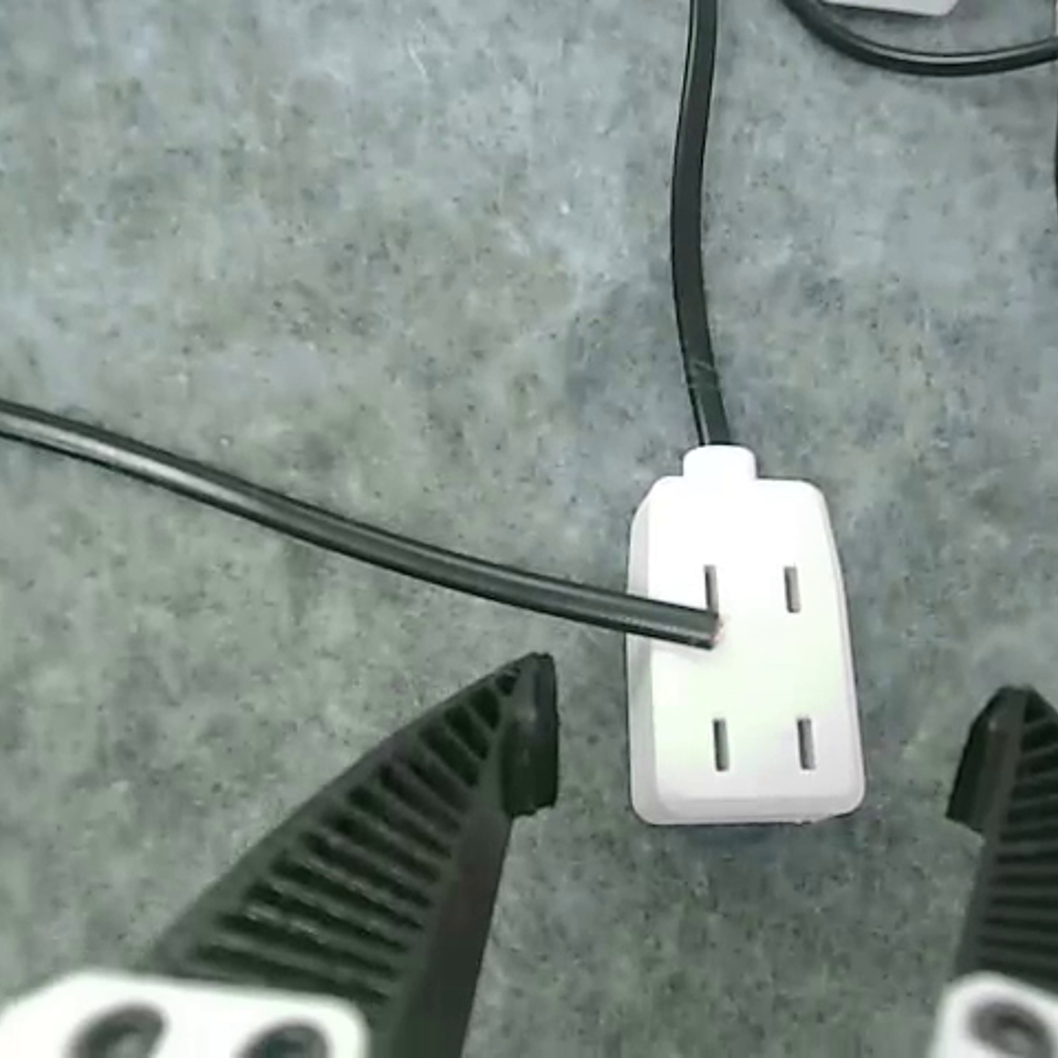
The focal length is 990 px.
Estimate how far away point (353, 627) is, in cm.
14.8
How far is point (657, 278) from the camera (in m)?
0.17
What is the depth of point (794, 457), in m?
0.17
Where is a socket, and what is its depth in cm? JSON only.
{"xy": [750, 646], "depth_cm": 13.9}
